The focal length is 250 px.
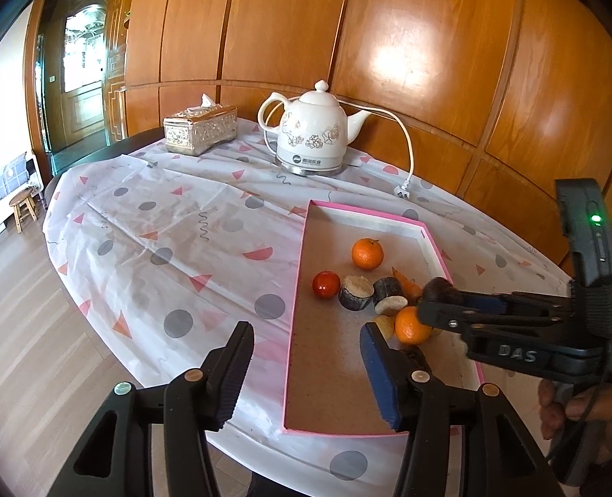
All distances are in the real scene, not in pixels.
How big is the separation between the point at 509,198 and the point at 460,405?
609 mm

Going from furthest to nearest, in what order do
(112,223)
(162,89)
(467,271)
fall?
(162,89) → (467,271) → (112,223)

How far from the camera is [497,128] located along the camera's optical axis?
38.3 centimetres

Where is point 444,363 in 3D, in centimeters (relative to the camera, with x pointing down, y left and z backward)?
(11.9, -14.6, -21.4)

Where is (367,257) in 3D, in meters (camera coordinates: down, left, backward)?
(0.010, -0.071, -0.285)

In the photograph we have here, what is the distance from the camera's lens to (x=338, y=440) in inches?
6.16

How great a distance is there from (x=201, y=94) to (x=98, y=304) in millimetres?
774

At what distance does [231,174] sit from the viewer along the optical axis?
462mm

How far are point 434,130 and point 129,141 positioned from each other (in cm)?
87.0

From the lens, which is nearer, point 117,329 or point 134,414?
point 134,414

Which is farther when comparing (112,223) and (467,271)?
(467,271)

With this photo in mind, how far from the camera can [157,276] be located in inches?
9.73

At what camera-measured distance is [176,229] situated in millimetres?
315

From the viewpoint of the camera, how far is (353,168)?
1.856 ft

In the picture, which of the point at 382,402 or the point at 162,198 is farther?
the point at 162,198

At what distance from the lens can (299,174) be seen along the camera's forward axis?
506mm

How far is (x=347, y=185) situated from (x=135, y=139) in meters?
0.69

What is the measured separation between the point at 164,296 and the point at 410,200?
1.590 ft

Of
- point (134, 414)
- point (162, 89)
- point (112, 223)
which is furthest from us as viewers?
point (162, 89)

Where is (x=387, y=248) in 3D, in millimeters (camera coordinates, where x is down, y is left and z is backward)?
(-1, -117, -346)

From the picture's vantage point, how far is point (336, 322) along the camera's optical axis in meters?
0.24

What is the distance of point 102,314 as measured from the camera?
21.3cm

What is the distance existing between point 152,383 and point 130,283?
116 millimetres
